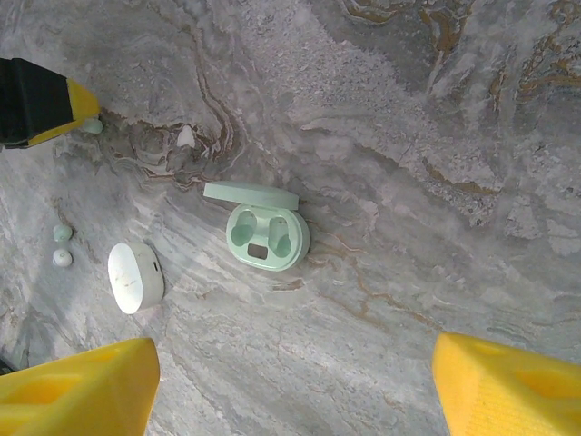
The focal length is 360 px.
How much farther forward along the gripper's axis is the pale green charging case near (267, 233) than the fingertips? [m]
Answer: 0.125 m
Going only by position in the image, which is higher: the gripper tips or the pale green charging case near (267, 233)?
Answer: The pale green charging case near (267, 233)
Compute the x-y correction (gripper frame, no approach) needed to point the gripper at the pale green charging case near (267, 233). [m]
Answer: Left by 0.016 m; down by 0.030 m
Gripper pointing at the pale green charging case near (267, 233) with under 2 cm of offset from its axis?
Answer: Nope
